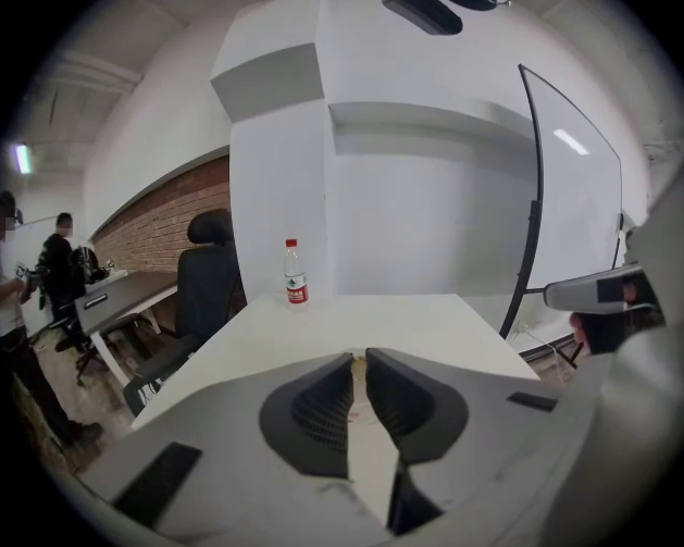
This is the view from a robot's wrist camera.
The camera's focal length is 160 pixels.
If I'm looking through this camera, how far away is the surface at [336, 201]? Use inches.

24.0 in

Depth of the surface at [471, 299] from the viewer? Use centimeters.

72.1 cm

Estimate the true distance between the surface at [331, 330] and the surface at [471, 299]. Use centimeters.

77.7 cm

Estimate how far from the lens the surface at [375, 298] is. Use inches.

22.2 in

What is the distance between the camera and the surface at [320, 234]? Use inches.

20.4 in

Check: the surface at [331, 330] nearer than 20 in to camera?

Yes

